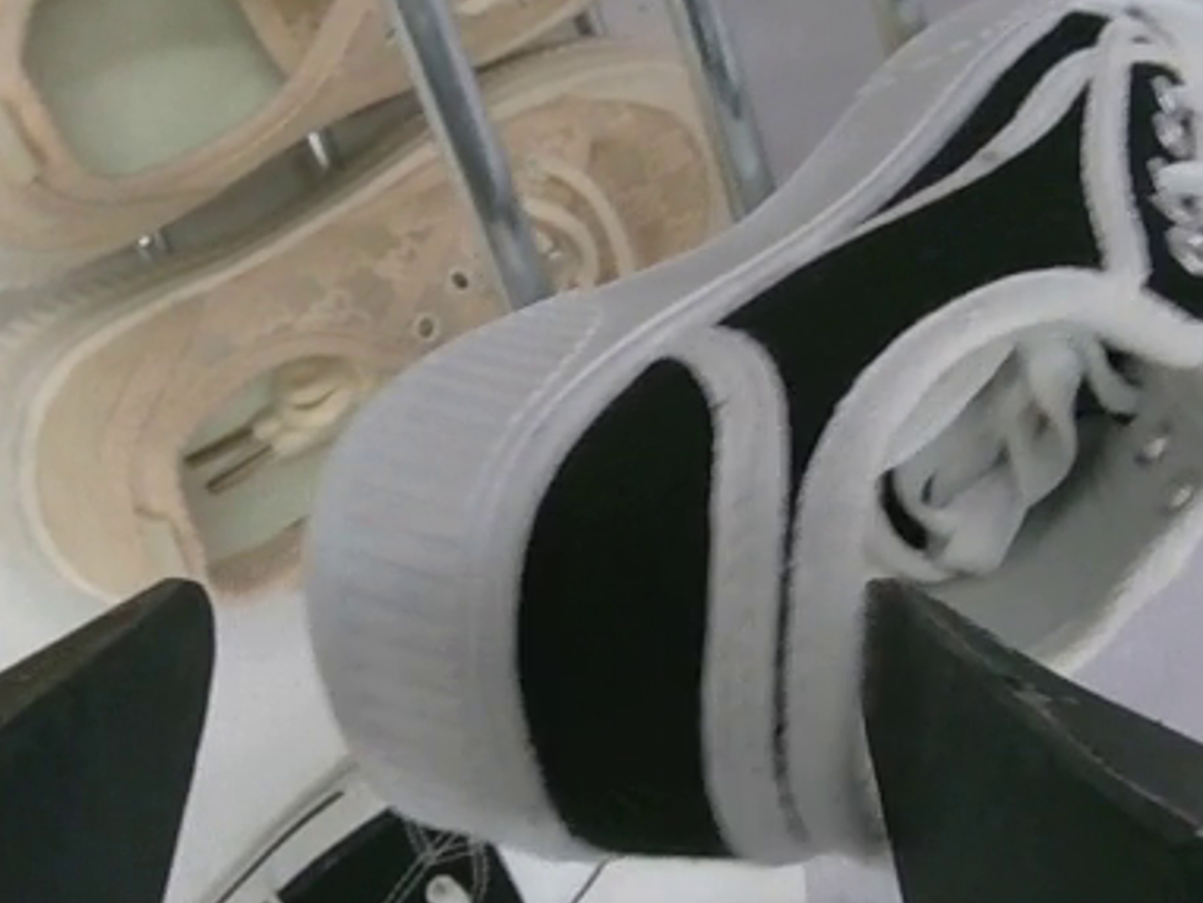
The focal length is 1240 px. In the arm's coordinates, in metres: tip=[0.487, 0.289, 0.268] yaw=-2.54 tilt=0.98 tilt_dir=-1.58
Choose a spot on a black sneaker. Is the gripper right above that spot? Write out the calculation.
Black sneaker: pixel (601, 535)
Going straight down, the gripper lands at: (474, 586)
Gap right in the image ≈ 0.010 m
Gap up in the image ≈ 0.007 m
Image right, in the arm's axes = (cos(yaw), sin(yaw)) = (cos(-2.54), sin(-2.54)) = (-0.824, -0.566)
Image up, in the arm's axes = (-sin(yaw), cos(yaw)) = (0.566, -0.824)
Move = gap right * image right + gap up * image up = 0.010 * (-0.824, -0.566) + 0.007 * (0.566, -0.824) = (-0.004, -0.011) m
Goal = tip + move = (0.487, 0.289) + (-0.004, -0.011) = (0.483, 0.278) m
Length of the move = sqrt((-0.004)^2 + (-0.011)^2) = 0.012 m
Lined up (within 0.02 m)? 0.012 < 0.02, so yes
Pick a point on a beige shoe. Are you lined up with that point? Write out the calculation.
Beige shoe: pixel (153, 23)
Going straight down, the gripper lands at: (474, 586)
Gap right in the image ≈ 0.019 m (as if seen from straight overhead; perspective puts the point's pixel left of the landing spot)
Gap up in the image ≈ 0.091 m
Image right, in the arm's axes = (cos(yaw), sin(yaw)) = (cos(-2.54), sin(-2.54)) = (-0.824, -0.566)
Image up, in the arm's axes = (-sin(yaw), cos(yaw)) = (0.566, -0.824)
Move = gap right * image right + gap up * image up = 0.019 * (-0.824, -0.566) + 0.091 * (0.566, -0.824) = (0.036, -0.086) m
Goal = tip + move = (0.487, 0.289) + (0.036, -0.086) = (0.523, 0.203) m
Length of the move = sqrt(0.036^2 + (-0.086)^2) = 0.093 m
Lined up (within 0.02 m)? 0.093 >= 0.02, so no
